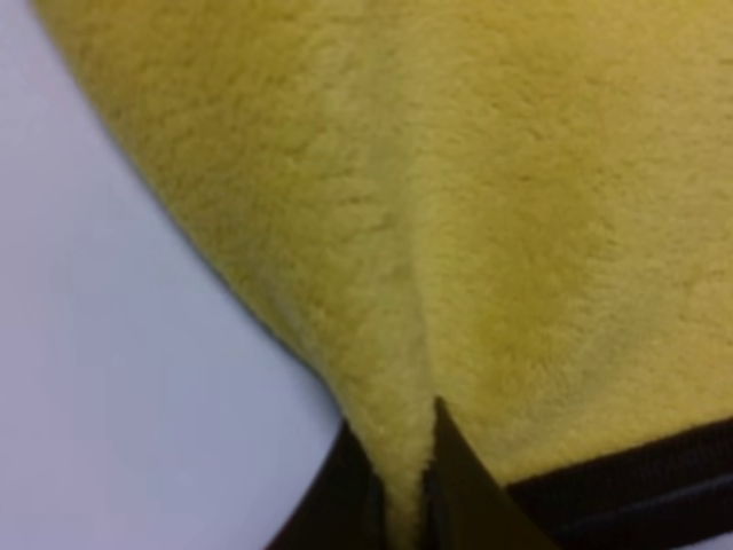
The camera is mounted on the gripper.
In three-dimensional space, how far apart are the spot at (344, 502) and the spot at (173, 378)? Roughly is fine. Tell me briefly.
approx 35 millimeters
Give me the depth of the spot at (41, 248). Roughly is fine. Tell me briefly.
Looks like 101 millimeters.
Is the camera more than 75 millimeters away from the spot at (22, 313)?
Yes.
Depth to the spot at (56, 226), please. Roughly is fine. Tell me briefly.
Roughly 101 millimeters.
Find the distance between the spot at (173, 378) and the camera. Roughly is fine. Tell me briefly.
I'd say 104 millimeters.
Say whether the spot at (68, 242) is located less than 190 millimeters from the camera that shot this.
Yes.
